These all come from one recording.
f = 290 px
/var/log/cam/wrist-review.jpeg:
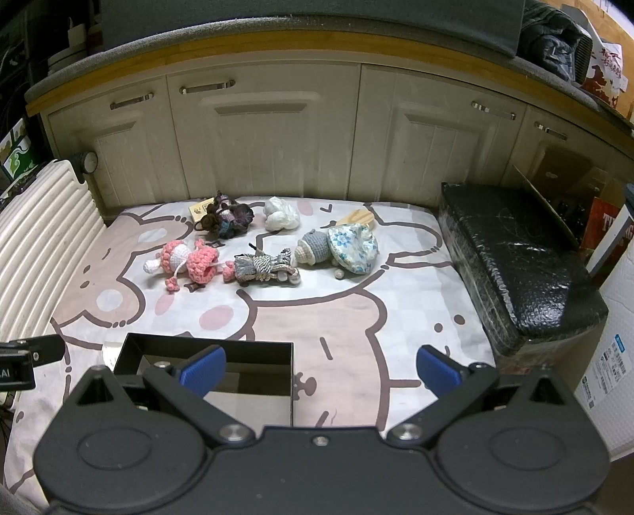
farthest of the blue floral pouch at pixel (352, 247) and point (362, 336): the blue floral pouch at pixel (352, 247)
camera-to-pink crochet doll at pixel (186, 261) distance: 16 in
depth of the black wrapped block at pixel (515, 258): 15 in
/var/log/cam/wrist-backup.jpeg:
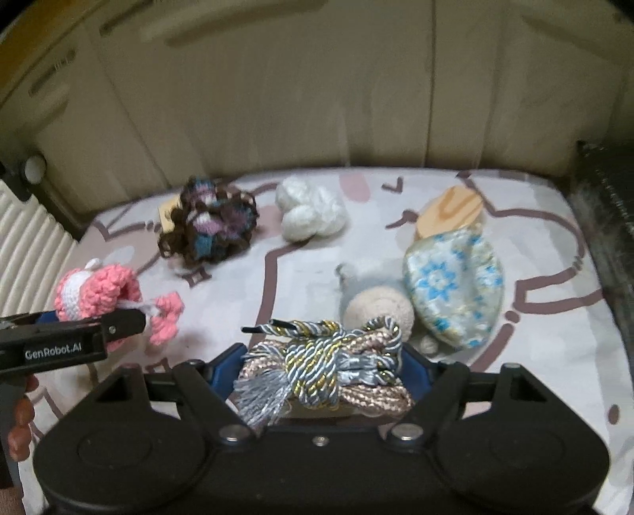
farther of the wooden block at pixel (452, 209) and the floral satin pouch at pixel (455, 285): the wooden block
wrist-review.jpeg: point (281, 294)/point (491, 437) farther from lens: point (281, 294)
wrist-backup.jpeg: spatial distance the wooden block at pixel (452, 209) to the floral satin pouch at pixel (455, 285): 4 in
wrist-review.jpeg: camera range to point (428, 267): 18 in
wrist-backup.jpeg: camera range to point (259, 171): 13 in
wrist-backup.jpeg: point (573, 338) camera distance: 7 in
